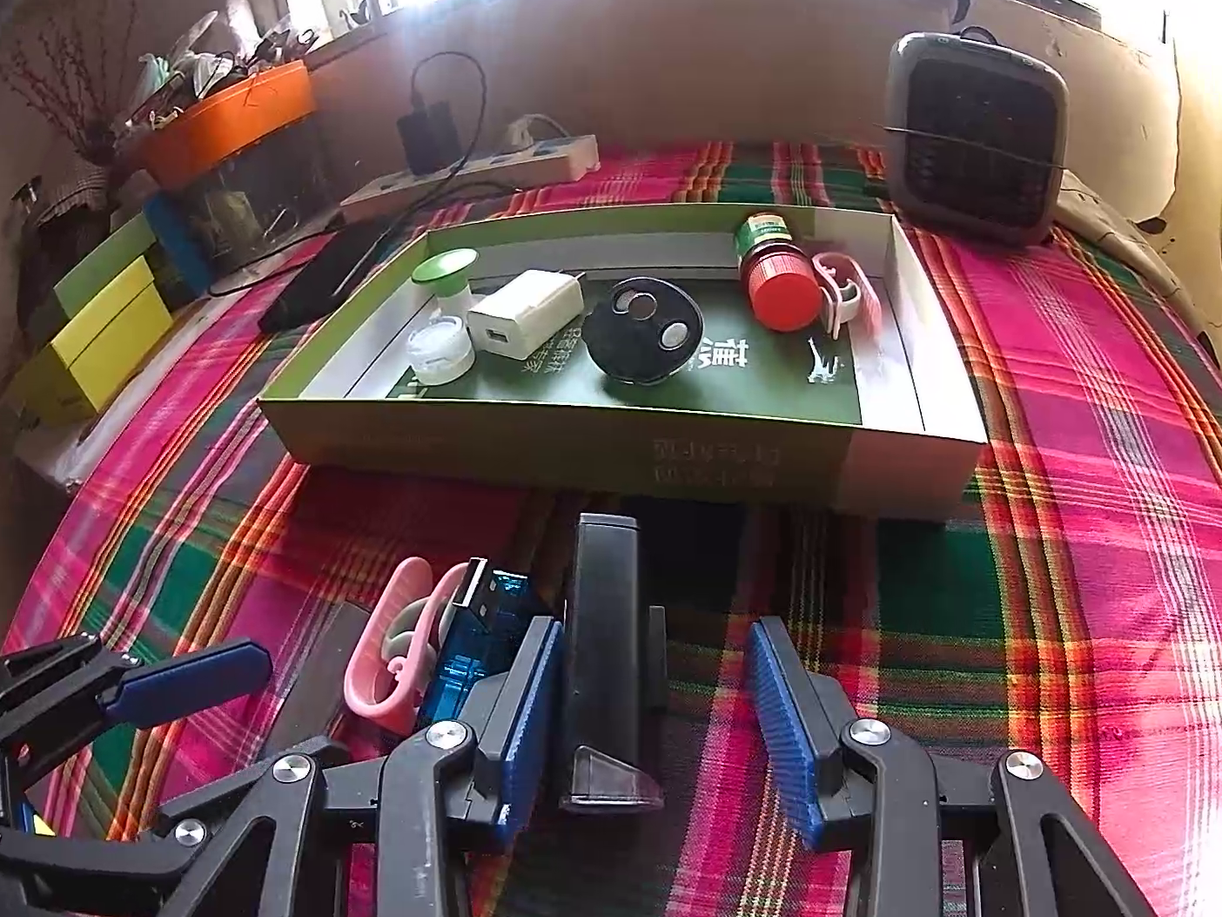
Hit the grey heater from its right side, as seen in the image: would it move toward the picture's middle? yes
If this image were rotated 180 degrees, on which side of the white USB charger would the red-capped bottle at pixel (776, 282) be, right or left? left
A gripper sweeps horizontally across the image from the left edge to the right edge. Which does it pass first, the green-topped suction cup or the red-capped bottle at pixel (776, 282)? the green-topped suction cup
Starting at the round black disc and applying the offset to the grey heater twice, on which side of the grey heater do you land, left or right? right
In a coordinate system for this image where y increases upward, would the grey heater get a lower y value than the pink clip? no
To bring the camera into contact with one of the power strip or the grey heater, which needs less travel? the grey heater
